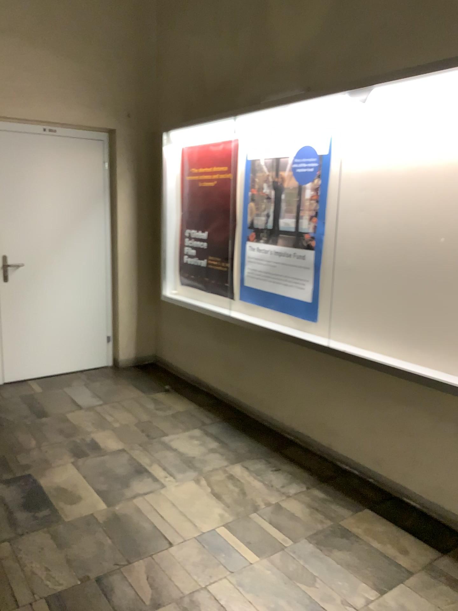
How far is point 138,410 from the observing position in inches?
155

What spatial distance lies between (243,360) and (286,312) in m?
0.67

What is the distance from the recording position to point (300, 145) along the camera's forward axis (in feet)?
10.3

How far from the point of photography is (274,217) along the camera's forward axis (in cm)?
341

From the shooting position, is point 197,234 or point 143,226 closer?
point 197,234

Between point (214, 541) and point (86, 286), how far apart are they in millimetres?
2950

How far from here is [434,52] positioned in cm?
245

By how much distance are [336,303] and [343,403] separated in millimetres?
605

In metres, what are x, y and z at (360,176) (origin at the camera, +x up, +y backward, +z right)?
(0.67, -2.81, 0.72)

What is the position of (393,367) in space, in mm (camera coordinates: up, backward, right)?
(-365, -2721, 879)

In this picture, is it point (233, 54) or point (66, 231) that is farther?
point (66, 231)

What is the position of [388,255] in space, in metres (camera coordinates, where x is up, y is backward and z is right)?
(0.23, -2.70, 0.85)

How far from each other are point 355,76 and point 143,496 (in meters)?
2.58

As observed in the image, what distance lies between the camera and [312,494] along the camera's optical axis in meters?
2.83

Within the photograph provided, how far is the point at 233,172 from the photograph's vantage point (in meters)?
3.74

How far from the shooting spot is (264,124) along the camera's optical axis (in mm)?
3344

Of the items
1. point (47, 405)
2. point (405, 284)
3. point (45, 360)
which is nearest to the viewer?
point (405, 284)

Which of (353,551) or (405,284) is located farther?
(405,284)

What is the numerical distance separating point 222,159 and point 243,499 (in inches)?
94.2

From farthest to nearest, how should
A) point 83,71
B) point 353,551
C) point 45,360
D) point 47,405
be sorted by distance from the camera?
point 45,360, point 83,71, point 47,405, point 353,551

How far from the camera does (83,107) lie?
4.39 meters

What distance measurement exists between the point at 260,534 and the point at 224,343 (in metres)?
1.79

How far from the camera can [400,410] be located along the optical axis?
2.74 meters
